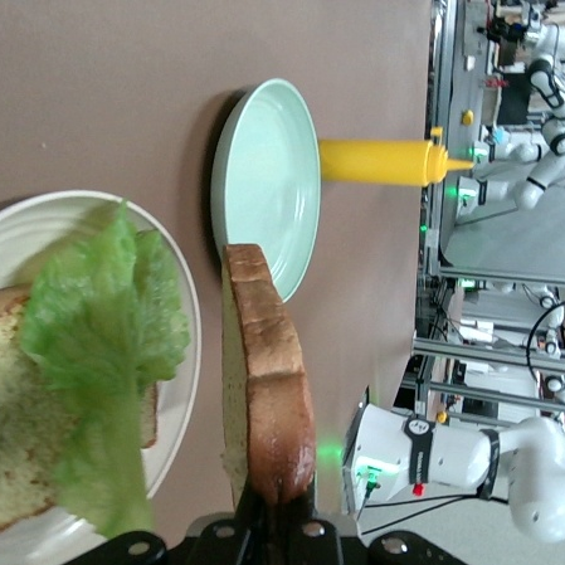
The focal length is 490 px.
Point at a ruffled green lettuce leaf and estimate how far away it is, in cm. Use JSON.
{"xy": [106, 365], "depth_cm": 23.5}
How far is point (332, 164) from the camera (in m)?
0.563
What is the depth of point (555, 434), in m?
0.948
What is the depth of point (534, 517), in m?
0.817
